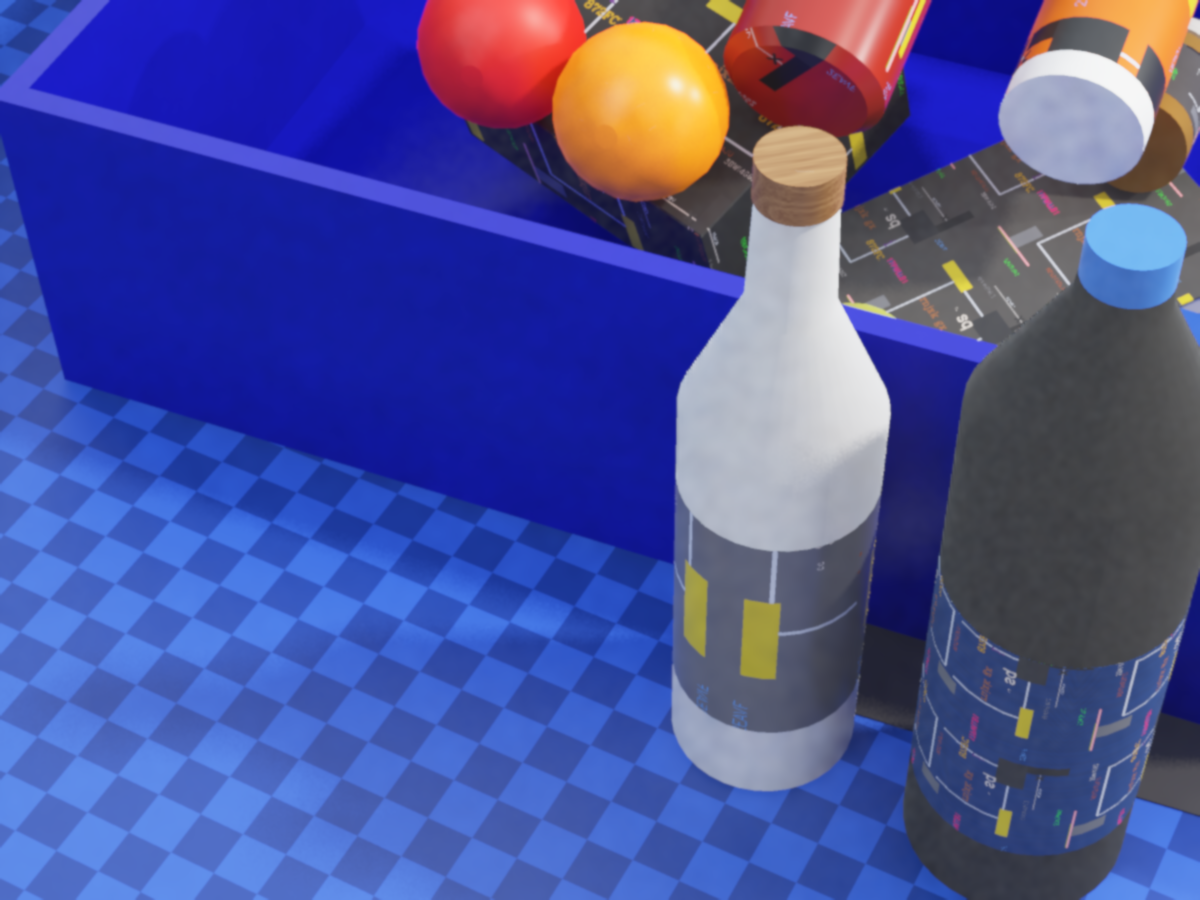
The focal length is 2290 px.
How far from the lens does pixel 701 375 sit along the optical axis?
31.62 inches

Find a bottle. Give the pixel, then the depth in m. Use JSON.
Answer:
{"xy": [777, 494], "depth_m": 0.797}

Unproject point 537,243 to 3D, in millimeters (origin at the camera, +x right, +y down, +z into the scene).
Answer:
(-25, -82, 903)

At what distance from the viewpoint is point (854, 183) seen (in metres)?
1.181

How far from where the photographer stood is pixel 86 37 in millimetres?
1007

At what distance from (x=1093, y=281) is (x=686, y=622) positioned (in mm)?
250

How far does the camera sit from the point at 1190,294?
1012mm

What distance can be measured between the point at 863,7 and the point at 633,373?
193 millimetres

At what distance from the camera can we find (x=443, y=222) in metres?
0.915

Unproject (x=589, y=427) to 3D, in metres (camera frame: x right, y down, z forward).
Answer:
(-0.004, -0.010, 0.968)

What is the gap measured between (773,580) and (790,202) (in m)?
0.162

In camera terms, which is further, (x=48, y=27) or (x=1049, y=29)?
(x=48, y=27)

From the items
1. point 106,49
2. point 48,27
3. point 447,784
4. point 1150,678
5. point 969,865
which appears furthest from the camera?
point 48,27

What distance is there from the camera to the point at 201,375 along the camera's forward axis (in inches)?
41.31

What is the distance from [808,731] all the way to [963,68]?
1.579ft

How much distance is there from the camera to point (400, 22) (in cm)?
128.0

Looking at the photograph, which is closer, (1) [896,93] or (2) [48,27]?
(1) [896,93]

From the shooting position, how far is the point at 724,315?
2.919 ft
